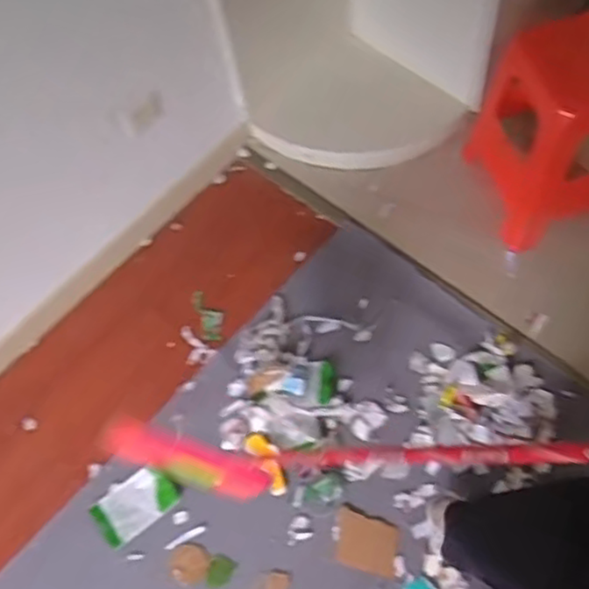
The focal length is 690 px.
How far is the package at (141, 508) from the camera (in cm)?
149.7
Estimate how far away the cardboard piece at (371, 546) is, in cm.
148.4
